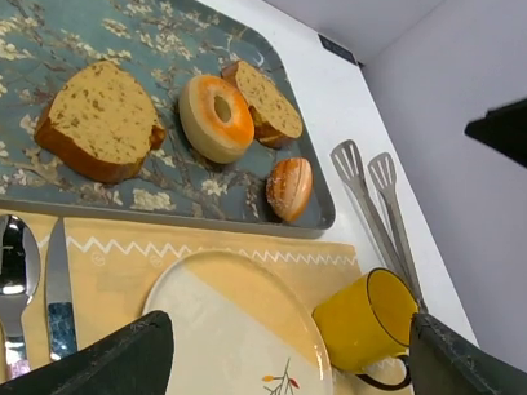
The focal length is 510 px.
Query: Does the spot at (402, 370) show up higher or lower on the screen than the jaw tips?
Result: The spot at (402, 370) is lower in the frame.
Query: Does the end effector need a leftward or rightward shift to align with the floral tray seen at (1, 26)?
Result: From what I can see, left.
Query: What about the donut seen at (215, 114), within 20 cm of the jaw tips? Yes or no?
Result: no
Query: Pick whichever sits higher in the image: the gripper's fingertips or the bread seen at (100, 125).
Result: The bread seen at (100, 125) is higher in the image.
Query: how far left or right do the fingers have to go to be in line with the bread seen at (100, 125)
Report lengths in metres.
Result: Best guess: 0.17 m left.
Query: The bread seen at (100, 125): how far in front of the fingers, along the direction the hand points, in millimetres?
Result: 267 mm forward.
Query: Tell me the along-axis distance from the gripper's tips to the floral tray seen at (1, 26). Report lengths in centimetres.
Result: 33 cm in the pointing direction.
